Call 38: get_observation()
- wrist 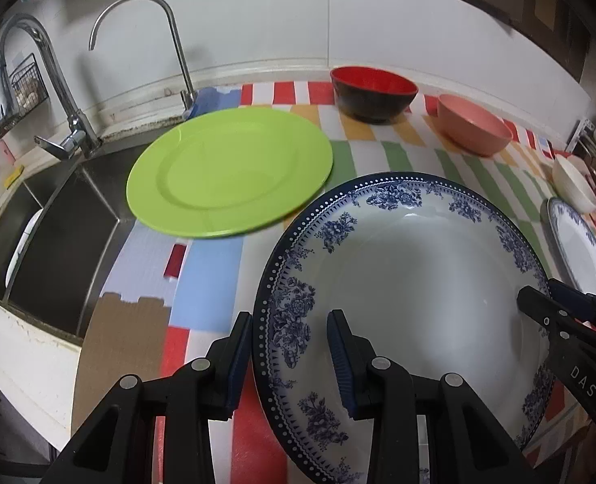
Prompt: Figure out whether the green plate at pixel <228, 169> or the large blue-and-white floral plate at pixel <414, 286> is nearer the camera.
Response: large blue-and-white floral plate

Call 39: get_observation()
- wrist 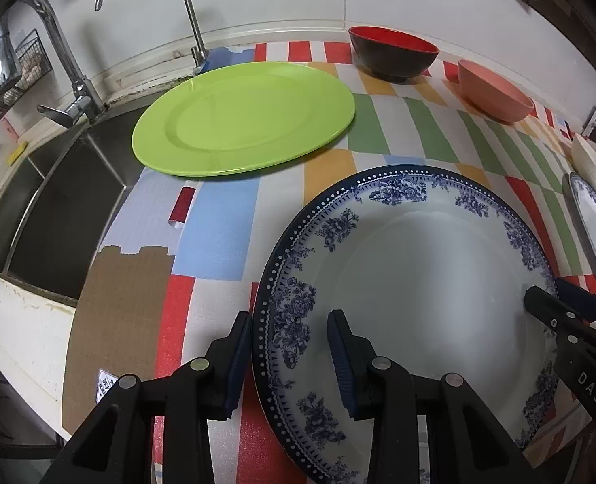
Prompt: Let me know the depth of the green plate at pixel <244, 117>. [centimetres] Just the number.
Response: 19.9

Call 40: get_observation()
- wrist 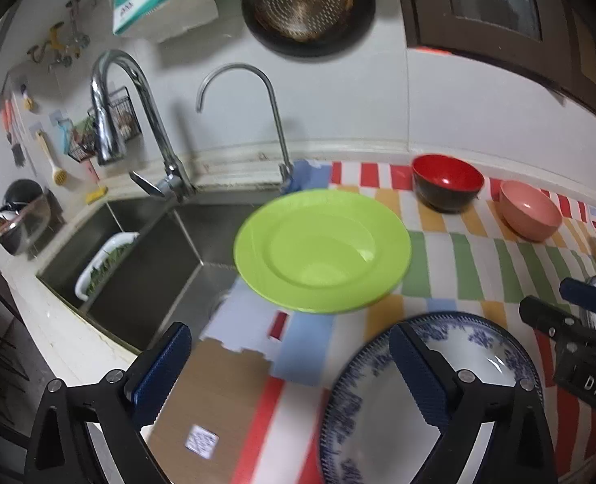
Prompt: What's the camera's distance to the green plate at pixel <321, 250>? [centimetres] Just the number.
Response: 28.9

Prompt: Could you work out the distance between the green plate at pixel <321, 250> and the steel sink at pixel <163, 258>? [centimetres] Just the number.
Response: 37.4

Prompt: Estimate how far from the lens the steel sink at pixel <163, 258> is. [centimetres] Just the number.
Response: 48.4

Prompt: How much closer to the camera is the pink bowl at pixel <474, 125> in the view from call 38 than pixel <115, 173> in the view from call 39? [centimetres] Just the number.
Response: 19.8

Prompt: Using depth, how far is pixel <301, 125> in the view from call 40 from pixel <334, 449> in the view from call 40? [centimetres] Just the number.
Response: 47.5

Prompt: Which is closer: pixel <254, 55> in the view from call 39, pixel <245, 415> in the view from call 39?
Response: pixel <245, 415> in the view from call 39

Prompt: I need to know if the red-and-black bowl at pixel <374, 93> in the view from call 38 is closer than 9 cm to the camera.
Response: No

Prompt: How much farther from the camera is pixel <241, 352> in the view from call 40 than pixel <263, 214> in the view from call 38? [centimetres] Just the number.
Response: 3.5

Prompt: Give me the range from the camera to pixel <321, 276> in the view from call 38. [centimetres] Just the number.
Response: 12.4

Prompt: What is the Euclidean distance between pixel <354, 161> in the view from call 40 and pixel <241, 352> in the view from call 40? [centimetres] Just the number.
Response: 36.7

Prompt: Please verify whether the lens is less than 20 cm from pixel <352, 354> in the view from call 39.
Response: Yes

